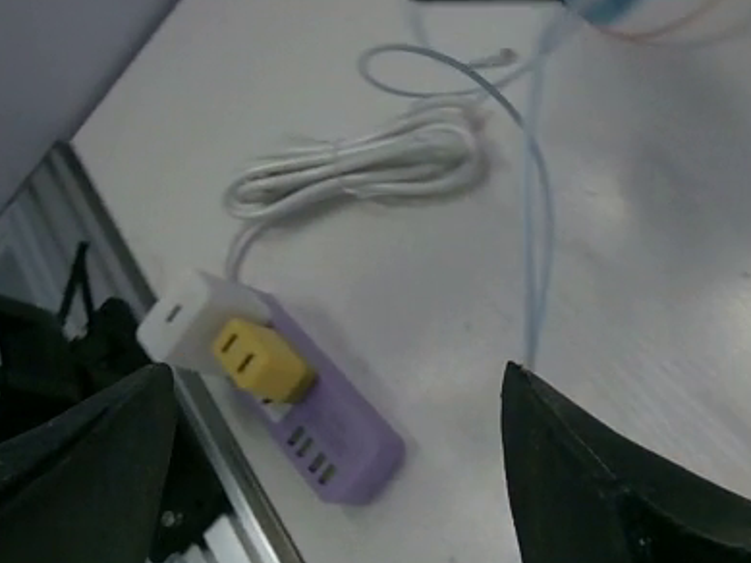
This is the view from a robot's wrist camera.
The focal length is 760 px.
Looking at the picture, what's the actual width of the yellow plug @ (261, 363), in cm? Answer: about 3.8 centimeters
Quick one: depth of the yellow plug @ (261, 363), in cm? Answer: about 40.4 centimeters
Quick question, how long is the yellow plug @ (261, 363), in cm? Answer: about 6.0 centimeters
